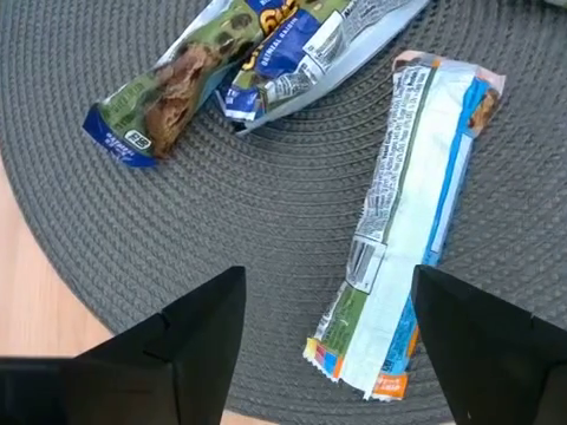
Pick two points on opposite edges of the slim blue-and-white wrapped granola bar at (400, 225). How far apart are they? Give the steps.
Physical size: about 12.9 cm
Edges: (350, 385), (454, 60)
Apparent size = sqrt((454 - 350)^2 + (385 - 60)^2) = 341 px
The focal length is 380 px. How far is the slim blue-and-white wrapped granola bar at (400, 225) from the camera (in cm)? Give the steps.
Depth = focal length * physical size / apparent size = 380 * 12.9 / 341 = 14.4 cm
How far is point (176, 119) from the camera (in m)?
0.168
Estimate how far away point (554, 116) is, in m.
0.149
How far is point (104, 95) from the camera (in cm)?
19.6
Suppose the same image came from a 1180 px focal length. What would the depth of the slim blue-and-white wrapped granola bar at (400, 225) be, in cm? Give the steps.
Depth = focal length * physical size / apparent size = 1180 * 12.9 / 341 = 44.6 cm
